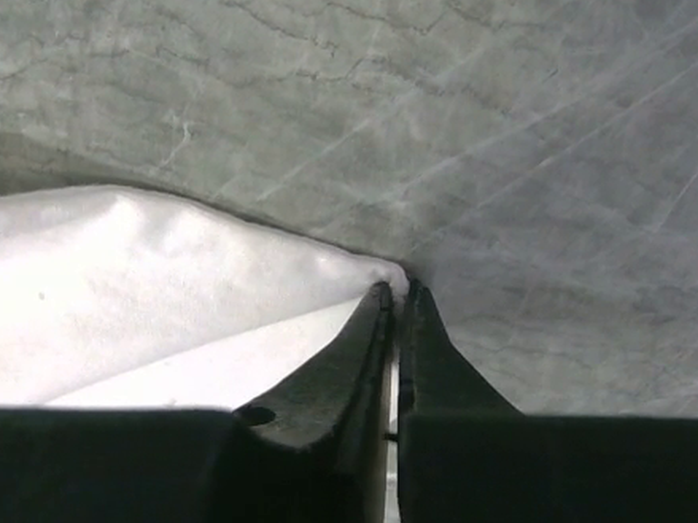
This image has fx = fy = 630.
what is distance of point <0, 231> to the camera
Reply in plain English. Estimated at 14.0 cm.
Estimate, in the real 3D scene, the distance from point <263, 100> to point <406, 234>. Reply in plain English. It comes to 4.3 cm.
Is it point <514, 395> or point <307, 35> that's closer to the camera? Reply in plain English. Point <307, 35> is closest.
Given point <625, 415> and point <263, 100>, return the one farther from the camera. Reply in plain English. Point <625, 415> sits farther back.
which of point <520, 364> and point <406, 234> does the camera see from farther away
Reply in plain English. That would be point <520, 364>.
